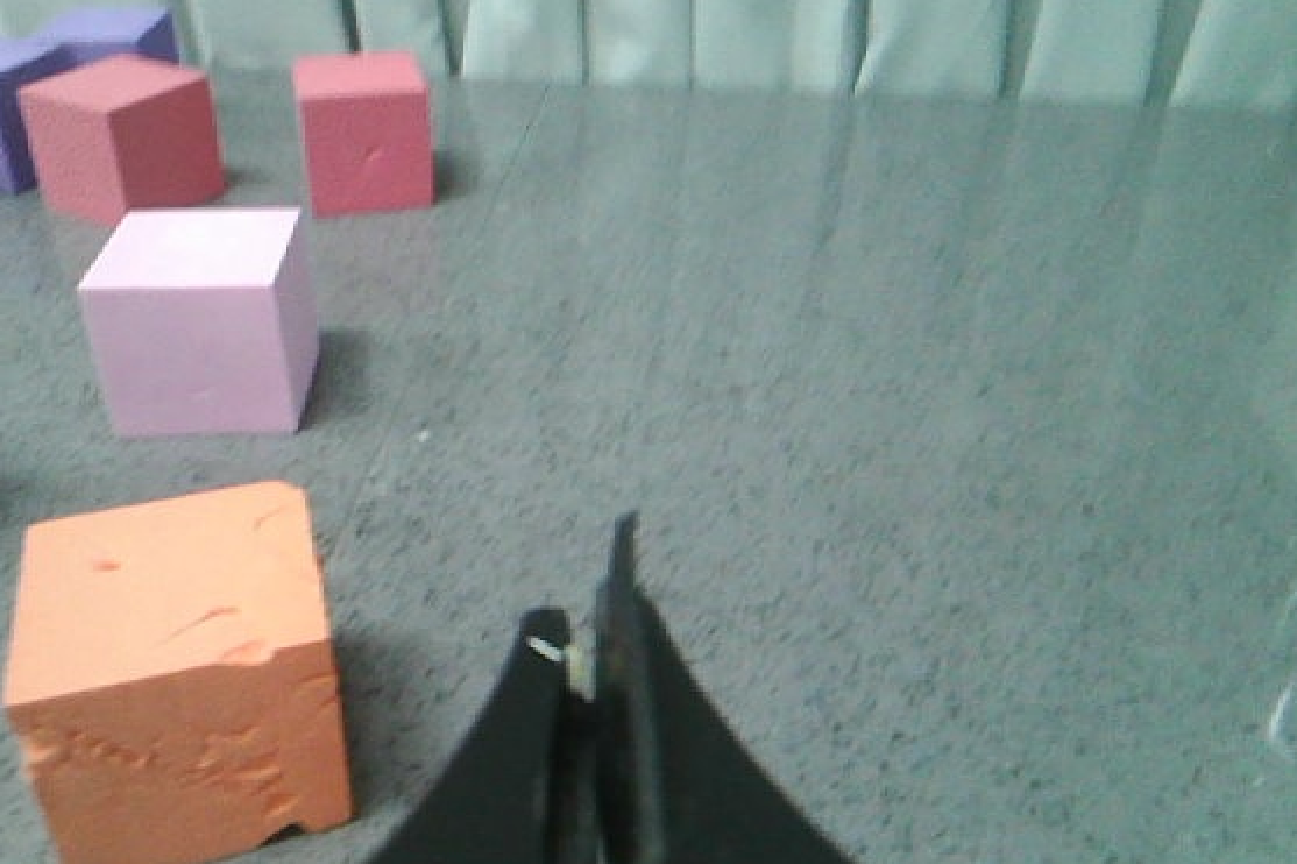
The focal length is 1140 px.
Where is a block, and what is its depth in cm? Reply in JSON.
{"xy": [171, 683], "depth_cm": 23.4}
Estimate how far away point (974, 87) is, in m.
0.721
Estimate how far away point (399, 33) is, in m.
0.746
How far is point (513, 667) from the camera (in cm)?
9.8
